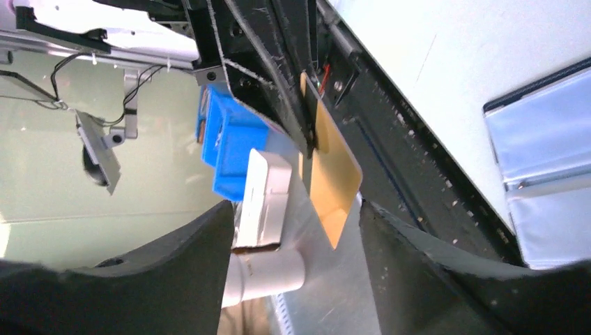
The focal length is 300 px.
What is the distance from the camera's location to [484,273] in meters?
0.057

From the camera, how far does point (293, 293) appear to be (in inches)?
23.73

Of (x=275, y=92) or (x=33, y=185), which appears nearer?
(x=275, y=92)

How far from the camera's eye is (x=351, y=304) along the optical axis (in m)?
0.444

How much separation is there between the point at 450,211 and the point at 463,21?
193 mm

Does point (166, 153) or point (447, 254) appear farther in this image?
point (166, 153)

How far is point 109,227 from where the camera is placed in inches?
57.81

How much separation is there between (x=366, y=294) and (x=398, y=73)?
29.8 cm

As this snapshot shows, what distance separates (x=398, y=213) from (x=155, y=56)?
667 millimetres

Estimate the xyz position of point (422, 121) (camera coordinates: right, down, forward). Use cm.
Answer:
(14.4, -5.5, 34.3)

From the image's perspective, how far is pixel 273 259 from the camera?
0.550 meters

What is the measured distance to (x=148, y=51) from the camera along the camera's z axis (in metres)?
0.700

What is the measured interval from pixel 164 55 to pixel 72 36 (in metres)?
0.362

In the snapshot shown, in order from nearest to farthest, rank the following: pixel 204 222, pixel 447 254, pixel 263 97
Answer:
pixel 447 254 → pixel 204 222 → pixel 263 97

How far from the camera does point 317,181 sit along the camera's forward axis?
15.8 centimetres

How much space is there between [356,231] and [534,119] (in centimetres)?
26.1

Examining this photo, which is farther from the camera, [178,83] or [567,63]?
[178,83]

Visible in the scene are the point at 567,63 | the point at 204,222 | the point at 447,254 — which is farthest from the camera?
the point at 567,63

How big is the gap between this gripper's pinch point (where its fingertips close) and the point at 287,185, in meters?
0.468

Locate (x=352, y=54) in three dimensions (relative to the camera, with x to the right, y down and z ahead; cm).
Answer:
(8.2, -17.2, 45.1)

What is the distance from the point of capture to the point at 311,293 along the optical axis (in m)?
0.543

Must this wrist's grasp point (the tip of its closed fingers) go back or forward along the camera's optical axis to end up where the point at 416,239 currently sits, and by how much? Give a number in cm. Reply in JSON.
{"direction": "back", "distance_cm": 5.6}

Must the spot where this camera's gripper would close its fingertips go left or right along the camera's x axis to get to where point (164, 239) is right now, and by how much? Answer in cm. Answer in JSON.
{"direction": "left", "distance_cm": 4.0}

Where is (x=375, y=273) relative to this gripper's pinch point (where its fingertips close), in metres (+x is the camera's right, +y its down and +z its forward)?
(0.032, 0.025, -0.031)

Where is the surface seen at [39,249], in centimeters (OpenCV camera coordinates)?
(-119.3, 37.1, 136.8)

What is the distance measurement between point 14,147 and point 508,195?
1.622 m

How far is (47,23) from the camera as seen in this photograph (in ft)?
1.134
